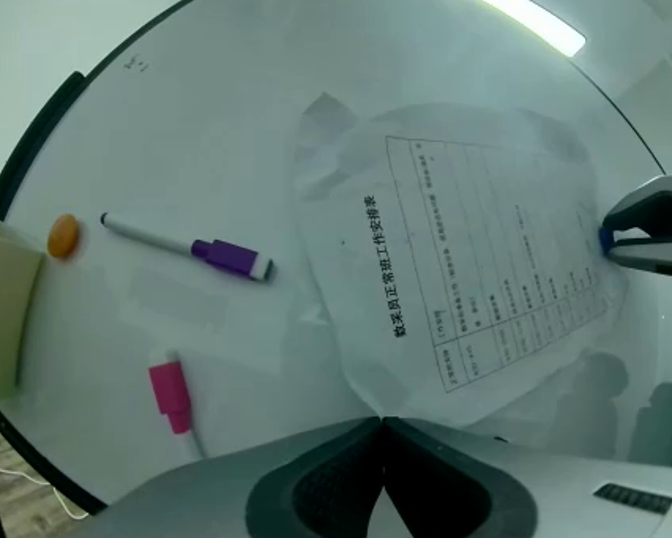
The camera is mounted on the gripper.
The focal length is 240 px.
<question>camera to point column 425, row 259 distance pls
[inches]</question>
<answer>5.3</answer>
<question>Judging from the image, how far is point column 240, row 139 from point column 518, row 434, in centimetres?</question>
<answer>28.0</answer>
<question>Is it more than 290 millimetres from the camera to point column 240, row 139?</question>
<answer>nope</answer>
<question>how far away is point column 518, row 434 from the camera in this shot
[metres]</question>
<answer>0.113</answer>
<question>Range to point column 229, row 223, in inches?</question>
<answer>5.2</answer>
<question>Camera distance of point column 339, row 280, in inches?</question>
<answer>5.1</answer>
